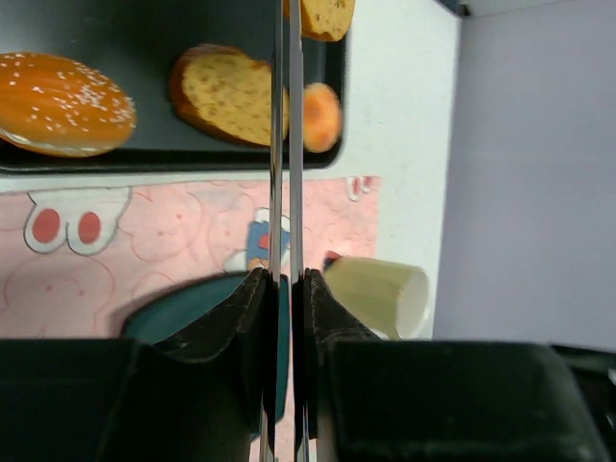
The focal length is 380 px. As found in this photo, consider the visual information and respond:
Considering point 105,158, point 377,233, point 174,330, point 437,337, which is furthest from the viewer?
point 437,337

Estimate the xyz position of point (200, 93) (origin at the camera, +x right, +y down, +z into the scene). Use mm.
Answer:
(-76, -107, 285)

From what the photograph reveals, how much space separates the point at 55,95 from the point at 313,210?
282 mm

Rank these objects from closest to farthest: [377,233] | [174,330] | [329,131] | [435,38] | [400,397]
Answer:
[400,397] → [174,330] → [329,131] → [377,233] → [435,38]

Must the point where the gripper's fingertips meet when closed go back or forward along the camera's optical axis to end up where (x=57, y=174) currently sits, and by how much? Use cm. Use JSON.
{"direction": "forward", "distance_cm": 7.6}

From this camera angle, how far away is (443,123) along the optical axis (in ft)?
2.165

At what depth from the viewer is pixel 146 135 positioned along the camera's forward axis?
279mm

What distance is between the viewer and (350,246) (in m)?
0.501

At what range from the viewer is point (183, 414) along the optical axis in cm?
4.8

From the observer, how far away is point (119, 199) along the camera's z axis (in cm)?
27.2

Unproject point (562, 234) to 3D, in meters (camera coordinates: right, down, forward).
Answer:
(0.453, -0.001, 0.647)

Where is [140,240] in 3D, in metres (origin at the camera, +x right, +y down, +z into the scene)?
(-0.123, 0.004, 0.288)

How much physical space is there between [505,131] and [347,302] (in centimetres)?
48.5

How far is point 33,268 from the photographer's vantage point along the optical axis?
0.782ft

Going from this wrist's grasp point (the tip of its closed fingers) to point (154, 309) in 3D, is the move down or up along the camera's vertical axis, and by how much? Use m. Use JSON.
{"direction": "down", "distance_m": 0.039}

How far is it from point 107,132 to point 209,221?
0.406 feet

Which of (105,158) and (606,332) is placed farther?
(606,332)

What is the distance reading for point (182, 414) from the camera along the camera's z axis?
1.86 inches

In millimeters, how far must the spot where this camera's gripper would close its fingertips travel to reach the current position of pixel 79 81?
164

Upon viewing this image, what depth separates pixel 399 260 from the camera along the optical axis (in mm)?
615

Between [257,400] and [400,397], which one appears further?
[257,400]

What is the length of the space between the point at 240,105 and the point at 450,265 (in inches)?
23.98

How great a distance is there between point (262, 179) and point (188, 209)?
8.6 centimetres

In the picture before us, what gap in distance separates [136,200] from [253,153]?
115 millimetres

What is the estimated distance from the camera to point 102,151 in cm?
23.8

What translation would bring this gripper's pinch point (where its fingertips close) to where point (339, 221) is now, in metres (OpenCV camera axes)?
(0.054, -0.033, 0.325)

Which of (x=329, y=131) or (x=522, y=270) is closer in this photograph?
(x=329, y=131)
